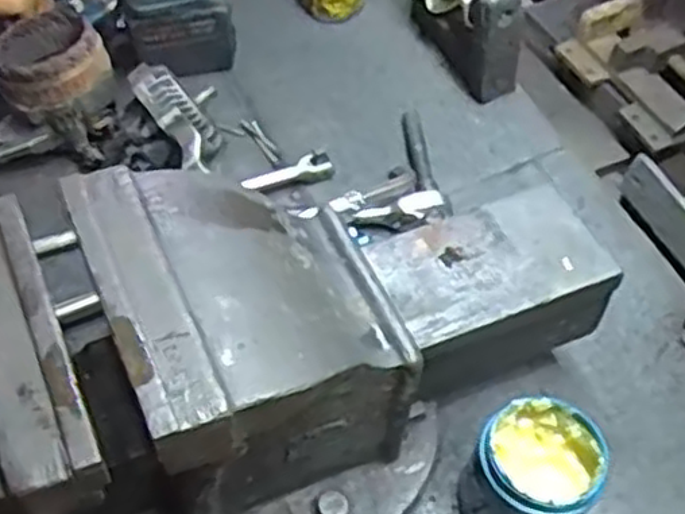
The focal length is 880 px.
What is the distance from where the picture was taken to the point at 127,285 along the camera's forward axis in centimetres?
50.8

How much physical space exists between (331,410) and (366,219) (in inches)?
12.19

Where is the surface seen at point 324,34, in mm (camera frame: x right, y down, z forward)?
(-23, -266, 1060)

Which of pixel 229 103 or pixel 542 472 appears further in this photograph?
pixel 229 103

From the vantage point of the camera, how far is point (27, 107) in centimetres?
88.7

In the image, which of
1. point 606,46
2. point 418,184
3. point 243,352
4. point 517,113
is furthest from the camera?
point 606,46

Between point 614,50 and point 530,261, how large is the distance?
2.078 feet

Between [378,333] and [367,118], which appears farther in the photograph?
[367,118]

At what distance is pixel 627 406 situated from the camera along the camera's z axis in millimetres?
795

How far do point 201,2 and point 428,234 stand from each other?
1.355ft

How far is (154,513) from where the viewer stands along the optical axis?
0.644m

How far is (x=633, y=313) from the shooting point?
83.4cm

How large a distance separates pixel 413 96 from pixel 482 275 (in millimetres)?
379

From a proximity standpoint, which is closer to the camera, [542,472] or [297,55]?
[542,472]

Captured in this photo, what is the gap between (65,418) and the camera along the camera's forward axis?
0.454 meters

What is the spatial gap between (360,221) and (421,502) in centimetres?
28.5

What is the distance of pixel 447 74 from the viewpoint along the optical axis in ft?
3.308

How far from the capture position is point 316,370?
0.511 m

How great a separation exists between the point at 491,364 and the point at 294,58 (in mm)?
486

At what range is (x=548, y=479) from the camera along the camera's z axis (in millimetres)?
667

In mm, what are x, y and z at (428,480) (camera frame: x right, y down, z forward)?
(70, 183, 718)

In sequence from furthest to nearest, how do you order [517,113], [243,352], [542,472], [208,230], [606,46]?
[606,46]
[517,113]
[542,472]
[208,230]
[243,352]

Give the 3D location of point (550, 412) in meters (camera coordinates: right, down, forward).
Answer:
(0.157, 0.118, 0.673)
